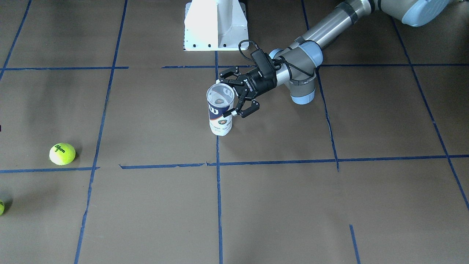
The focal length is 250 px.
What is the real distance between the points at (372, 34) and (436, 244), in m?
0.845
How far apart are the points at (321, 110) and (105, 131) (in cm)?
76.6
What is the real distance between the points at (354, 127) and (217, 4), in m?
0.664
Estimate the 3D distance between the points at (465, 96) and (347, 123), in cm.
51.6
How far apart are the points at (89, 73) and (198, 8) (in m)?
0.484
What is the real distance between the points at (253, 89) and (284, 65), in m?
0.104
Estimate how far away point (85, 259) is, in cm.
70.5
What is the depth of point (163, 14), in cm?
110.0
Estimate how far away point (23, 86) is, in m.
0.924
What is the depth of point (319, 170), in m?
0.842
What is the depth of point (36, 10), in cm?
107.0
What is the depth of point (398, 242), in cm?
75.8
